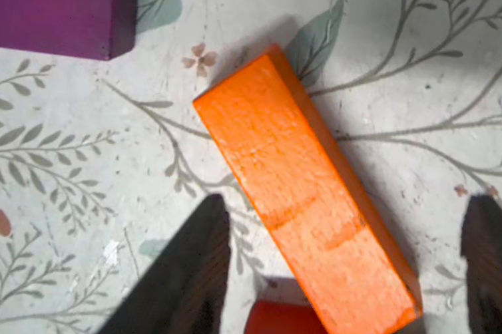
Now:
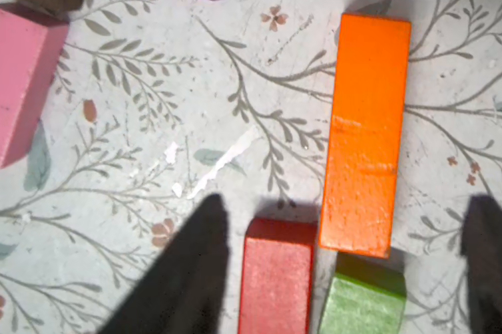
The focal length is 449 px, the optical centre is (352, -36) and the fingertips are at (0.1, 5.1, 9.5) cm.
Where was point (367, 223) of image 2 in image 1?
[370, 299]
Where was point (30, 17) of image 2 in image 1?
out of view
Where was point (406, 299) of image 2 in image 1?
out of view
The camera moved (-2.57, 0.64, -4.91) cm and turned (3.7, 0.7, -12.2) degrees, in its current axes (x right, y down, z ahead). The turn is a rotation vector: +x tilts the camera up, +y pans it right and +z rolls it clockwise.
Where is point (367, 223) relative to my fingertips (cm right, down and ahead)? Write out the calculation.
In image 1: (370, 299)
Lens distortion: small
Without the rotation = (370, 299) rotated by (-3.7, -0.7, 12.2) degrees = (287, 342)
Parallax in y = 342 - 223 = 119 px
Pixels from centre = 342 - (-36) = 378 px
Depth = (focal length * move down - pixels from centre * move ahead) / parallax = (449 * 0.64 - 378 * (-4.91)) / 119 = (287.36 - (-1855.98)) / 119 = 2143.34 / 119 = 18.0 cm
Right of the camera ≈ 0.6 cm
Down from the camera ≈ 9.7 cm
From the fingertips = (right, down, depth) - fingertips = (0.6, 9.7, 18.0) - (0.1, 5.1, 9.5) = (0.5, 4.6, 8.5) cm
Between the fingers? no
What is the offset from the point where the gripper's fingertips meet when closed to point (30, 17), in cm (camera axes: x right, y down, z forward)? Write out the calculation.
In image 1: out of view, so can't triangulate
Depth ≈ 19.4 cm
Right of the camera ≈ -13.9 cm
Down from the camera ≈ 2.1 cm
From the fingertips = (right, down, depth) - fingertips = (-13.9, 2.1, 19.4) - (0.1, 5.1, 9.5) = (-14.0, -3.0, 9.9) cm
Between the fingers? no
